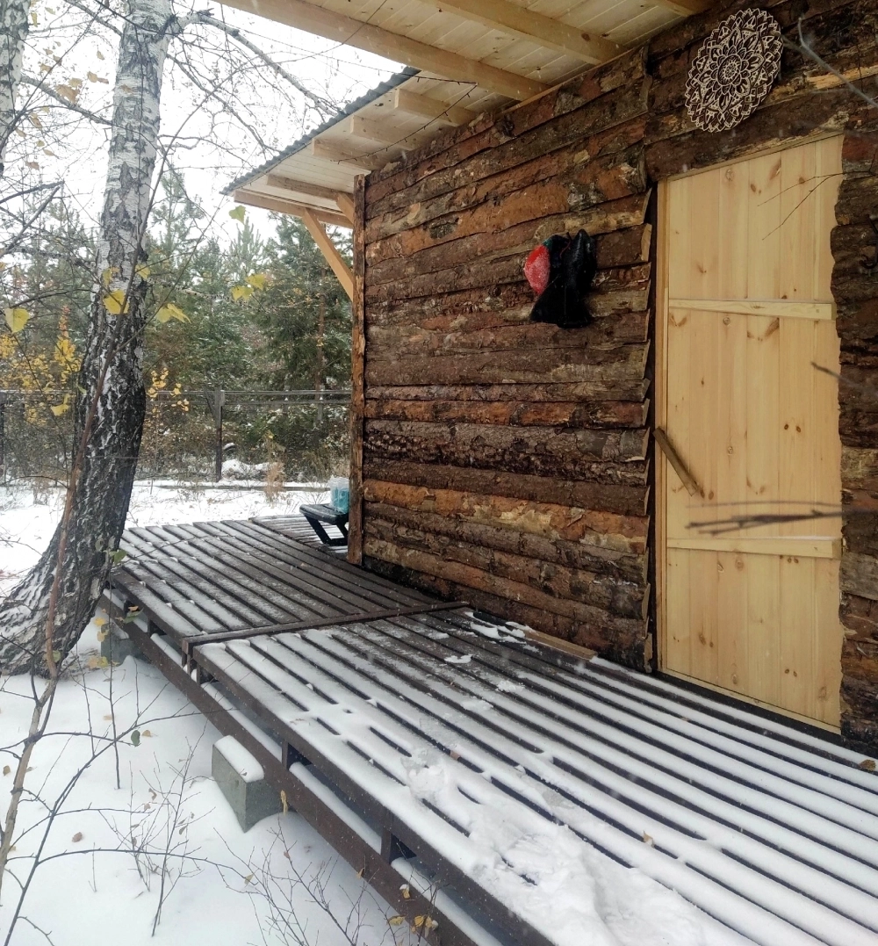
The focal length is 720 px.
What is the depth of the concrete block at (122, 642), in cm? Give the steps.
Edge pixels: (111, 620), (145, 661)
Physical span ~ 37.6 cm
Span in pixels = sqrt((145 - 111)**2 + (661 - 620)**2) = 53 px
Depth = focal length * physical span / span in pixels = 720 * 37.6 / 53 = 510.8 cm
